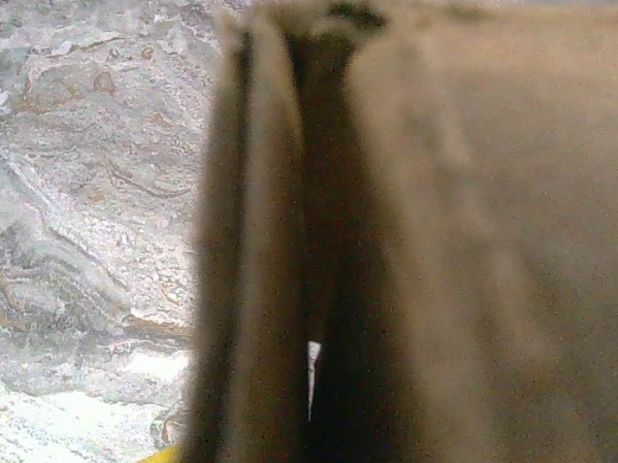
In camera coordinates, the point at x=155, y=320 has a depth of 10.5 in.
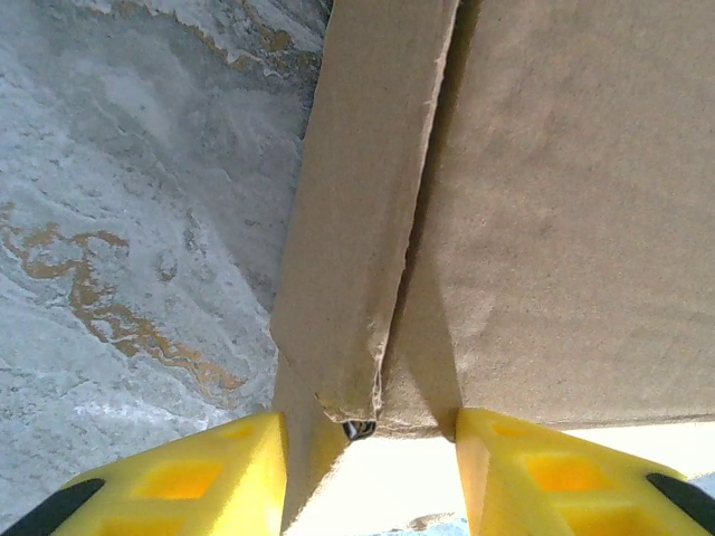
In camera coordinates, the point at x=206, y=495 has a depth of 2.4 in.
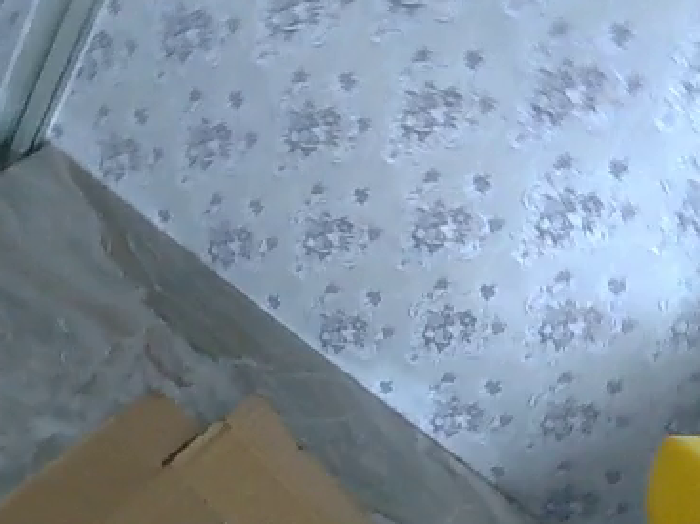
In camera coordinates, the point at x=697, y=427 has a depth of 22.7 in.
